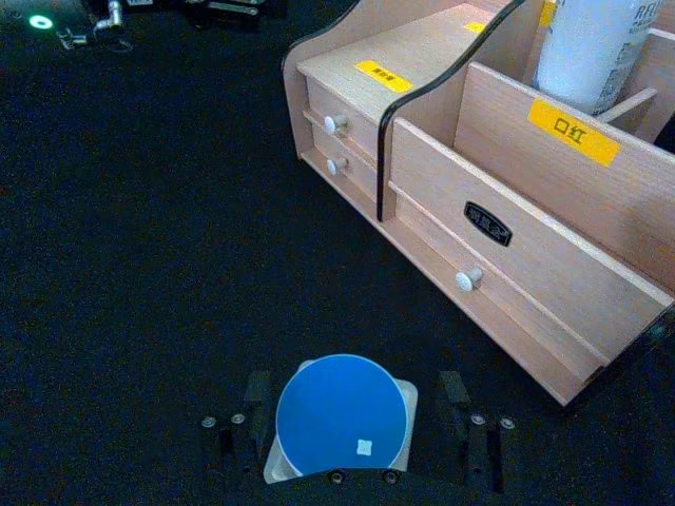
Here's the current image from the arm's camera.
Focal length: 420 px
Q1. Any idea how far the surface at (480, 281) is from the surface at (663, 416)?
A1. 4.4 inches

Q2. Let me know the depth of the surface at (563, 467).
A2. 7.8 inches

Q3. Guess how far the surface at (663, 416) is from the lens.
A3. 8.3 inches

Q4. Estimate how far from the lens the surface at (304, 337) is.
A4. 9.9 inches

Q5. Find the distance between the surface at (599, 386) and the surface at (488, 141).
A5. 6.0 inches

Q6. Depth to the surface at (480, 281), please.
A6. 9.8 inches

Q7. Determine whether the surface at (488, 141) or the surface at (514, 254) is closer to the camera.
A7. The surface at (514, 254)

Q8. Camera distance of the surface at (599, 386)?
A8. 7.0 inches

